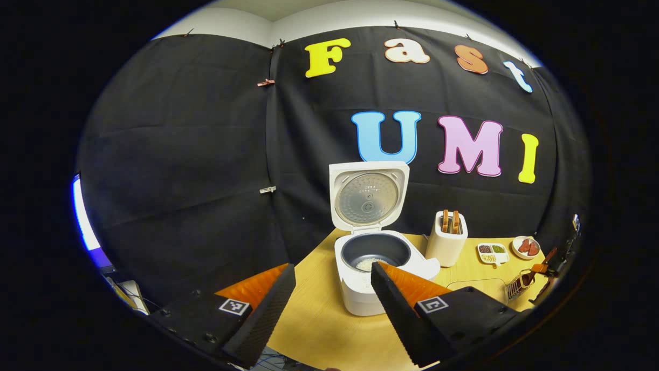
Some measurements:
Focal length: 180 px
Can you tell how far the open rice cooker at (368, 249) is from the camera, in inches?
about 21.2 in

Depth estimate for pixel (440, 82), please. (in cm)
about 54.7 cm

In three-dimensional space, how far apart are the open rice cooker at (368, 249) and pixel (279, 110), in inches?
about 36.5 in

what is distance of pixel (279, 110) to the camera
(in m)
about 0.897 m

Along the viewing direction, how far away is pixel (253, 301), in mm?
about 75 mm

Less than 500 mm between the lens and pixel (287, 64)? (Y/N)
N

